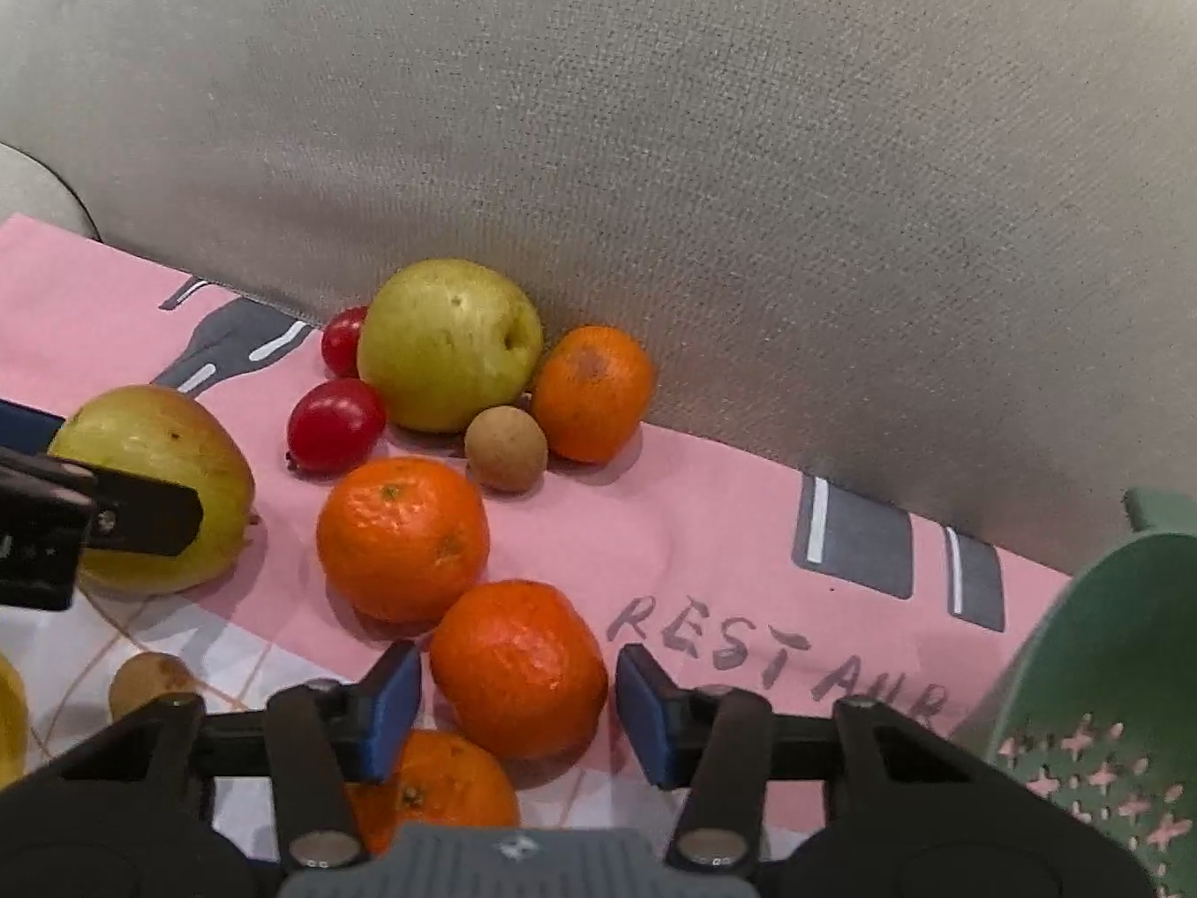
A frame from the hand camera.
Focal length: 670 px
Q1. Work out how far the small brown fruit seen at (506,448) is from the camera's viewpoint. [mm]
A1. 204 mm

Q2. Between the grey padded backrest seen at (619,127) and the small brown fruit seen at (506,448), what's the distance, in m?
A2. 0.113 m

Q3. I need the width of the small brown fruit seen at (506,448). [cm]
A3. 2.6 cm

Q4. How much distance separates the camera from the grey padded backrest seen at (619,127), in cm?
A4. 19.1 cm

